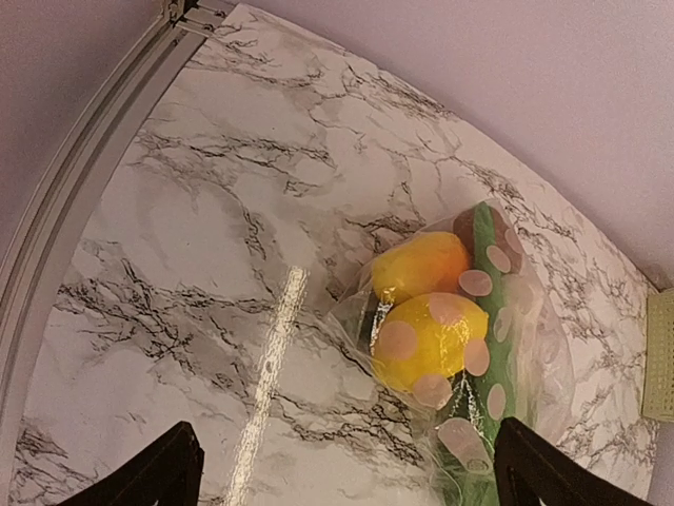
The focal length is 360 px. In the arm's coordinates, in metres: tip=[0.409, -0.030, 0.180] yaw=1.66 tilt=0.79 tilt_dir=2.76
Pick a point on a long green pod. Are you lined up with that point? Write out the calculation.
Long green pod: pixel (488, 232)
Spot straight below the gripper: (249, 387)
Error right in the image: about 0.192 m
Error up in the image: about 0.125 m
Image right, in the arm's axes = (cos(yaw), sin(yaw)) = (cos(1.66), sin(1.66)) = (-0.089, 0.996)
Image up, in the arm's axes = (-sin(yaw), cos(yaw)) = (-0.996, -0.089)
Move = error right * image right + error up * image up = 0.192 * (-0.089, 0.996) + 0.125 * (-0.996, -0.089) = (-0.142, 0.180) m
Goal = tip + move = (0.409, -0.030) + (-0.142, 0.180) = (0.267, 0.150) m
Length of the move = sqrt((-0.142)^2 + 0.180^2) = 0.229 m
Lined up (within 0.02 m)? 0.229 >= 0.02, so no
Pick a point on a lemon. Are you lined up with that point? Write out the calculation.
Lemon: pixel (427, 339)
Spot straight below the gripper: (249, 387)
Error right in the image: about 0.099 m
Error up in the image: about 0.033 m
Image right, in the arm's axes = (cos(yaw), sin(yaw)) = (cos(1.66), sin(1.66)) = (-0.089, 0.996)
Image up, in the arm's axes = (-sin(yaw), cos(yaw)) = (-0.996, -0.089)
Move = error right * image right + error up * image up = 0.099 * (-0.089, 0.996) + 0.033 * (-0.996, -0.089) = (-0.042, 0.096) m
Goal = tip + move = (0.409, -0.030) + (-0.042, 0.096) = (0.367, 0.066) m
Length of the move = sqrt((-0.042)^2 + 0.096^2) = 0.105 m
Lined up (within 0.02 m)? 0.105 >= 0.02, so no
